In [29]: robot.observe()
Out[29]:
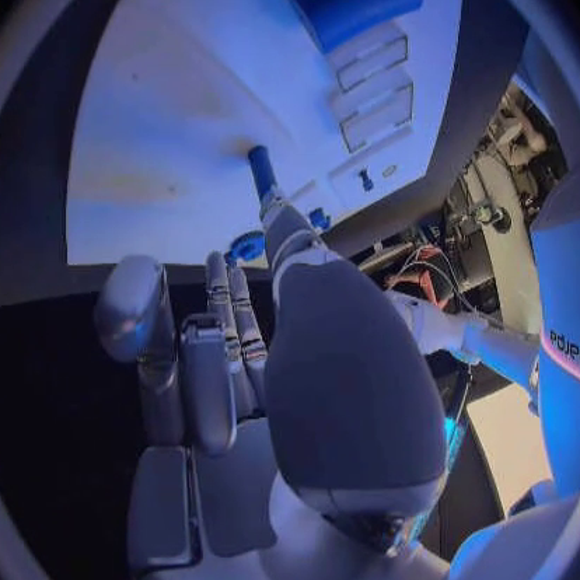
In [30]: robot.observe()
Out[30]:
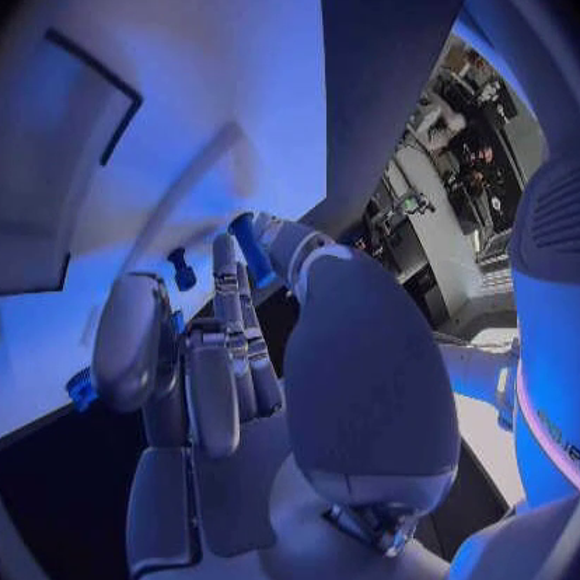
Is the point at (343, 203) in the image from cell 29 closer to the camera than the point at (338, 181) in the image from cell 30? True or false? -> false
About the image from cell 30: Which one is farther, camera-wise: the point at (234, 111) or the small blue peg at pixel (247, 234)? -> the small blue peg at pixel (247, 234)
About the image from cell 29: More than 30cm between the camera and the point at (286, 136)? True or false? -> false
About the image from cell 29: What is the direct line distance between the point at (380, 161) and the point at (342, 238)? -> about 27.8cm
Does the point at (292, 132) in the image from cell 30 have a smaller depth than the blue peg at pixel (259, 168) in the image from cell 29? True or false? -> true
